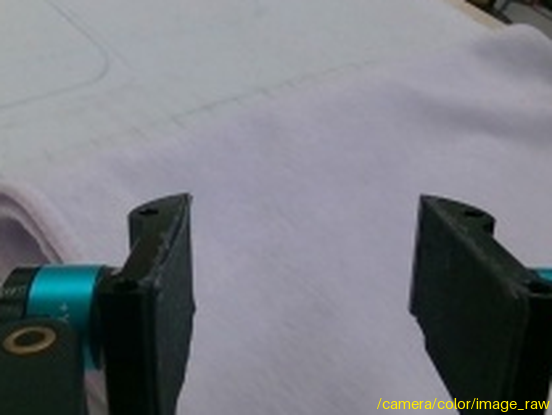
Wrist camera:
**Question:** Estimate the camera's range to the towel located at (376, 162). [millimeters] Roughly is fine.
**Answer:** 261 mm.

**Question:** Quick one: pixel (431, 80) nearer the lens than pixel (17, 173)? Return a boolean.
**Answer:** False

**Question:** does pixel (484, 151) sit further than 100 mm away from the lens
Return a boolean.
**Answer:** True

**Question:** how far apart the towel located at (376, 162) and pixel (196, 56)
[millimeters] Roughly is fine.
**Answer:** 106 mm.

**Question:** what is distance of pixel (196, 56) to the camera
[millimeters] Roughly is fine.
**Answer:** 289 mm.

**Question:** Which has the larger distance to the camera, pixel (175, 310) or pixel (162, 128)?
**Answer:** Pixel (162, 128).

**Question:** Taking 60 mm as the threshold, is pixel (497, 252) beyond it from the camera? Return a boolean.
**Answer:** True

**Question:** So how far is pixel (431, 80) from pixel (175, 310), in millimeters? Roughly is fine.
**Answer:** 276 mm.

